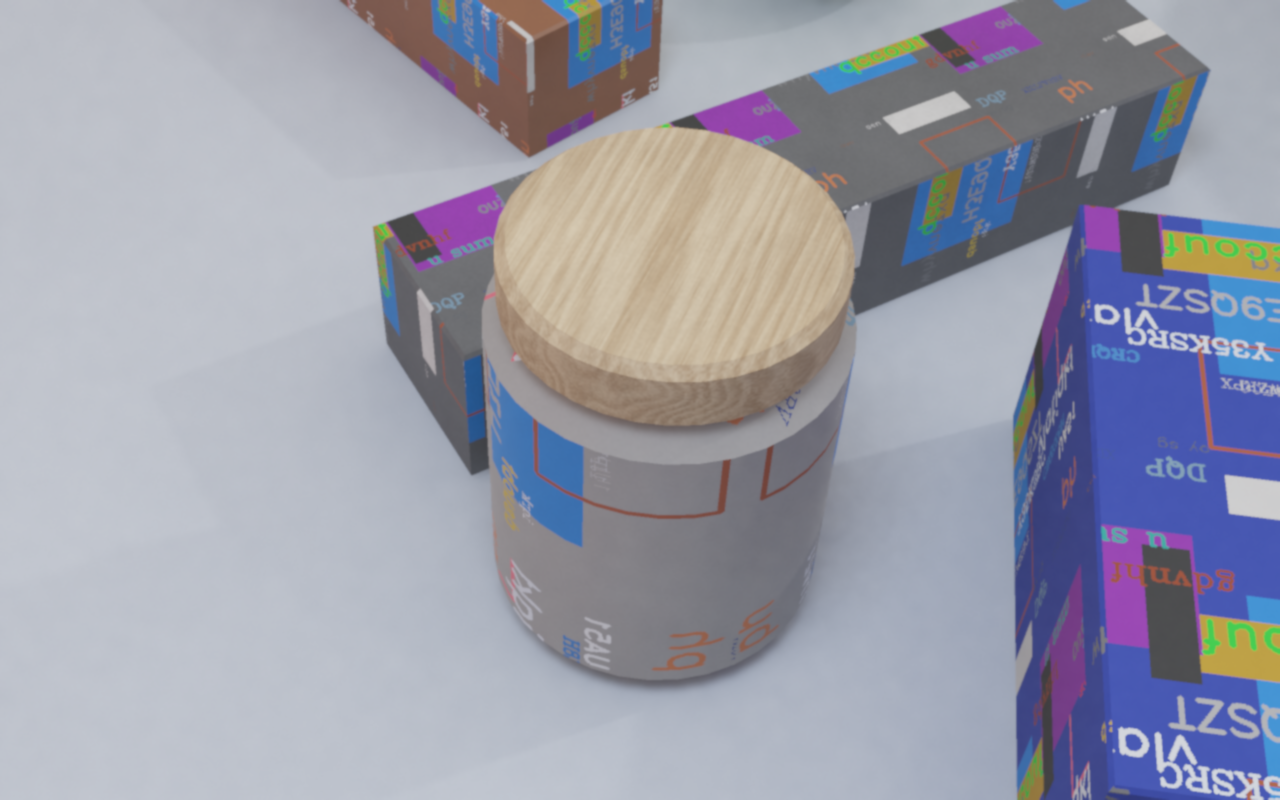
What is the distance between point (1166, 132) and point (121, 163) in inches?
10.67

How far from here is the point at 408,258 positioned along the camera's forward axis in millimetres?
363

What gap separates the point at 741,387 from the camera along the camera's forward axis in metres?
0.275

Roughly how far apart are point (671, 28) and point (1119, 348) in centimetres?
21.3

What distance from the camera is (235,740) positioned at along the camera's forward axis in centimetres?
33.0

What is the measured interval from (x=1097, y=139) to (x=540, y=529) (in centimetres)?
18.8

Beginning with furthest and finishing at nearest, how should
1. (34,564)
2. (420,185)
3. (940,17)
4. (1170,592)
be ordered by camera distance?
(940,17) > (420,185) > (34,564) > (1170,592)

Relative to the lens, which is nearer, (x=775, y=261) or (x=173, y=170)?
(x=775, y=261)

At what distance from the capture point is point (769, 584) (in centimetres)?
32.3

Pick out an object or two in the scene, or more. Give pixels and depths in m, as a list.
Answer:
- jar [664,397]: 0.274 m

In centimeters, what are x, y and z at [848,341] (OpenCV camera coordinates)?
(3.8, -1.1, 30.1)

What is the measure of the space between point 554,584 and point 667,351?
0.069 meters

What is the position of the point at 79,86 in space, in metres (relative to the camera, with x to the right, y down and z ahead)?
(-0.154, -0.086, 0.459)

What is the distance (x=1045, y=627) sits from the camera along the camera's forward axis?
1.050 feet

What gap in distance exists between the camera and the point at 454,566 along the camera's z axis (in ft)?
1.179

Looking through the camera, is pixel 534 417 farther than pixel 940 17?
No

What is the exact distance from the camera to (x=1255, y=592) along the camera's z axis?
0.279 m

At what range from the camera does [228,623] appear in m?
0.348
